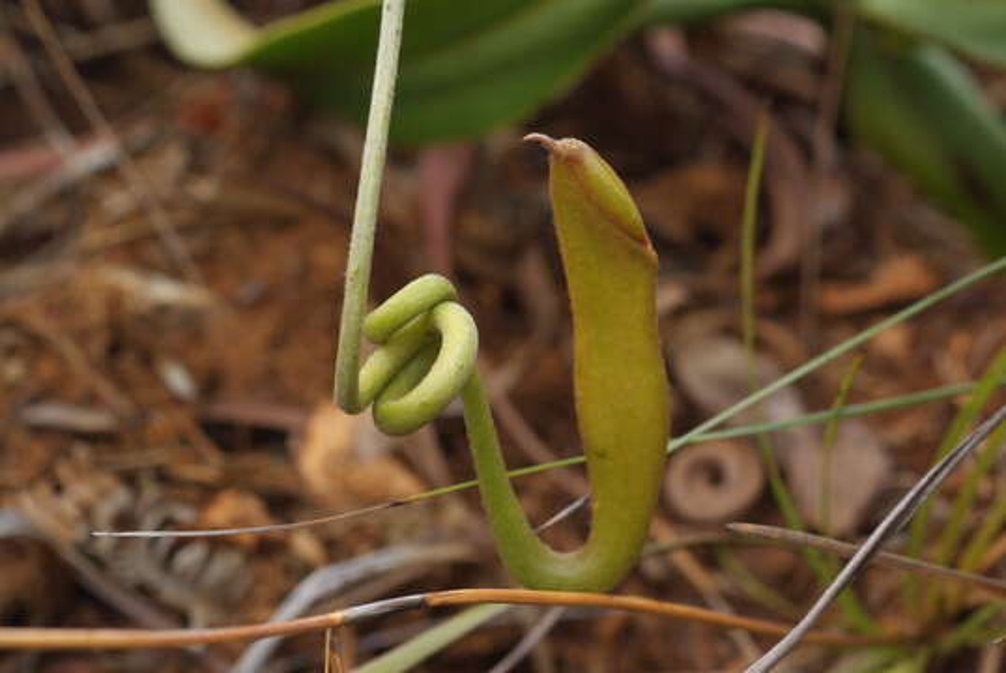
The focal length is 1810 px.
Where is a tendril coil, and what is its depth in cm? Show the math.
Pixel: (417, 354)
Opposite edges: (389, 434), (444, 277)
Size in pixels = sqrt((444 - 389)**2 + (434 - 277)**2) = 166 px
Actual size ~ 2.6 cm
Distance from the camera = focal length * actual size / size in pixels = 1810 * 2.6 / 166 = 28.3 cm
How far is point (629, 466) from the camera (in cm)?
30.8
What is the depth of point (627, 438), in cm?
30.6
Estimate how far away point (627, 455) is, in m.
0.307
